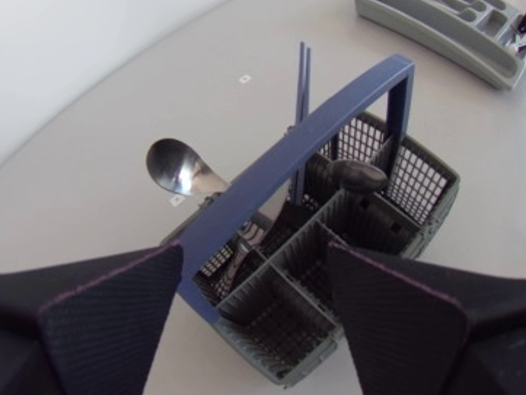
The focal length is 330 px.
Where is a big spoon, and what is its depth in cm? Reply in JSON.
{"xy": [172, 163], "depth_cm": 24.5}
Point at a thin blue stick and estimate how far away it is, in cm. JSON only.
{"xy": [302, 82], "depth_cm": 26.5}
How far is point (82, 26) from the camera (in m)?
0.55
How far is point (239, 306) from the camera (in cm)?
24.2
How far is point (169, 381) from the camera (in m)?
0.29
